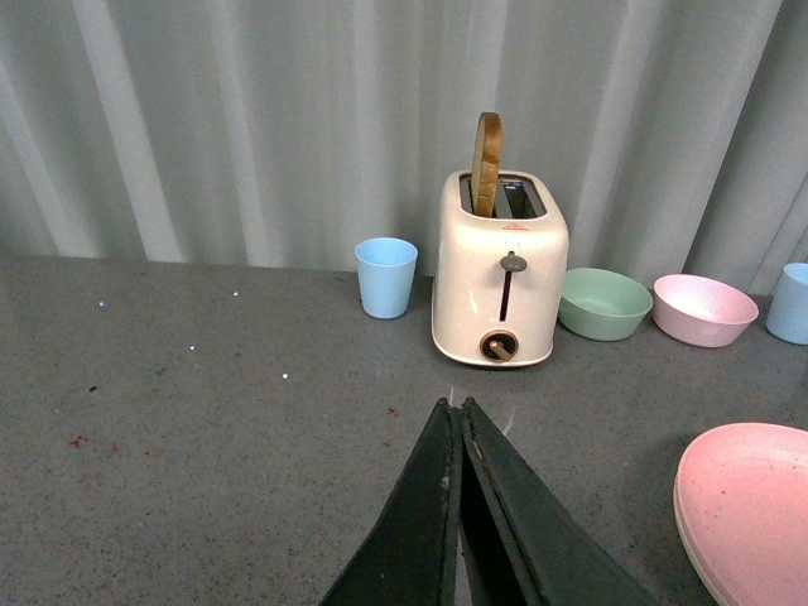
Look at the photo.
1. How distant is the pink plate located at (741, 479) from the toaster located at (500, 270)?
~0.273 metres
2. From this photo, how wide is the toaster?
~0.127 metres
